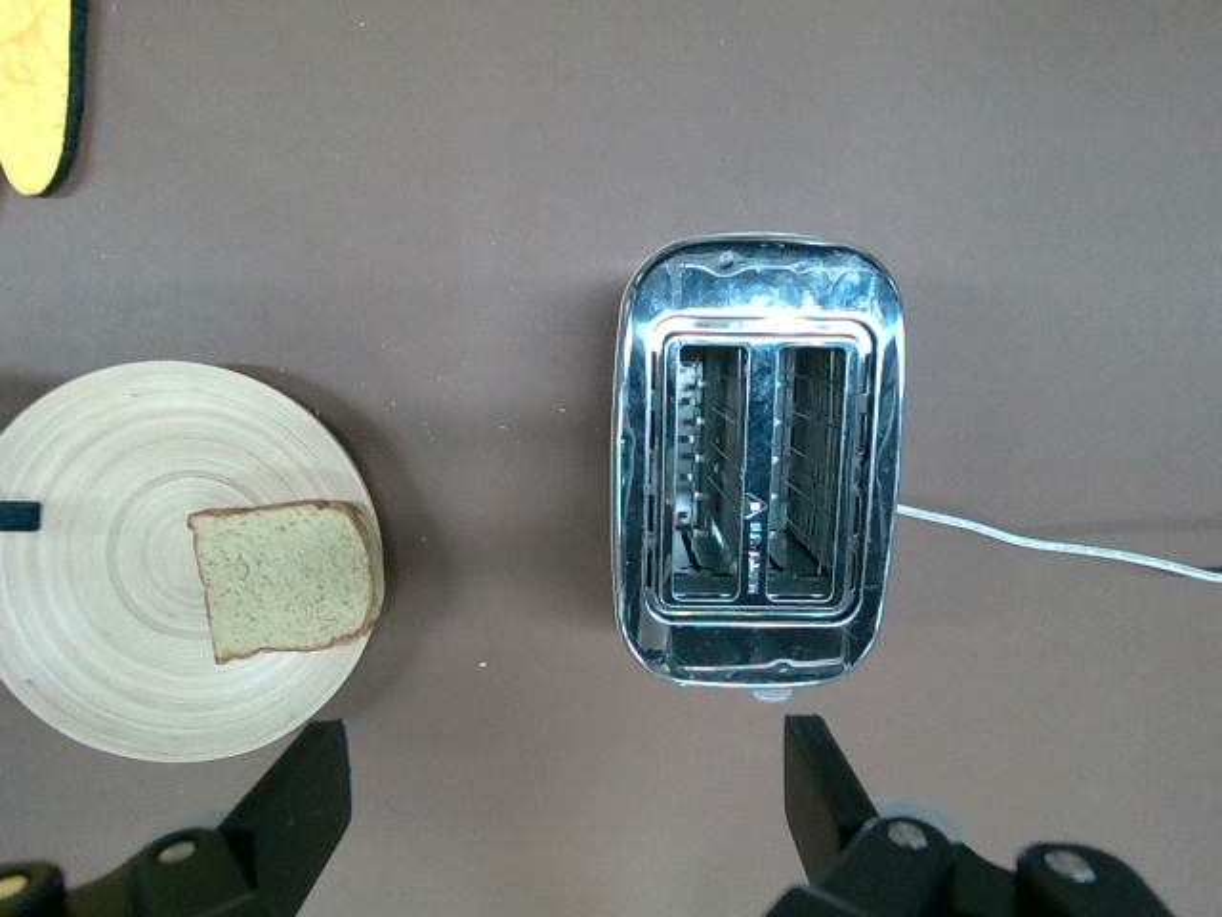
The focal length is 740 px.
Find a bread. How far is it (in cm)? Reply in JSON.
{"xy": [291, 572], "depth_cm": 54.4}
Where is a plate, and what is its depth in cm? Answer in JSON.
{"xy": [134, 447], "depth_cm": 56.0}
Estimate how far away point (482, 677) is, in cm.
60.8
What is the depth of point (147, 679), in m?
0.59
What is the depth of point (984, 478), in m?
0.58
